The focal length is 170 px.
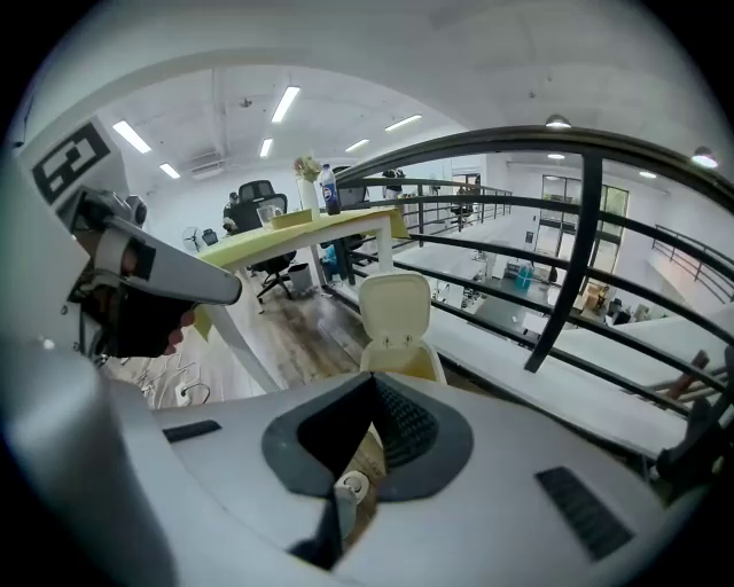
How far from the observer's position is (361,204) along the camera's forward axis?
1029 mm

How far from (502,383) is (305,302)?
1.608 m

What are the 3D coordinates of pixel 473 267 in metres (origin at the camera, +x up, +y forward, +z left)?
(0.499, 3.652, -2.380)

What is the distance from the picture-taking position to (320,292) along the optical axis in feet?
5.722

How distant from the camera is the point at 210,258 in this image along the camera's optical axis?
0.365 m

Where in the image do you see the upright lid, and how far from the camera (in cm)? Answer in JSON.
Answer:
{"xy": [395, 310], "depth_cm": 45.6}

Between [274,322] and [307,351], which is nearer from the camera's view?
[307,351]

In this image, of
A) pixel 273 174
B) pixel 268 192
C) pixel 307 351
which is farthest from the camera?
pixel 273 174

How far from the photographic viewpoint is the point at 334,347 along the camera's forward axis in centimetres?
105.2

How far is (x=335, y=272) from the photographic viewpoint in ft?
5.615

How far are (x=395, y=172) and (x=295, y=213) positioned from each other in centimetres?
328.2

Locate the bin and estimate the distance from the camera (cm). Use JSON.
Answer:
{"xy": [404, 361], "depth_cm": 55.6}

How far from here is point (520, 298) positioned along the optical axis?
53.7cm

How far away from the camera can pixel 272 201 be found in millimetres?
1331

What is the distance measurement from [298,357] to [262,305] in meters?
1.005

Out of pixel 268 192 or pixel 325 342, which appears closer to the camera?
pixel 325 342

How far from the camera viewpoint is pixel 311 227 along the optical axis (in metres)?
0.512

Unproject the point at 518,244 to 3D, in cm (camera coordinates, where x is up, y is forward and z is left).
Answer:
(153.8, 479.6, -513.5)

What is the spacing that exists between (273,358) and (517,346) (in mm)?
1437
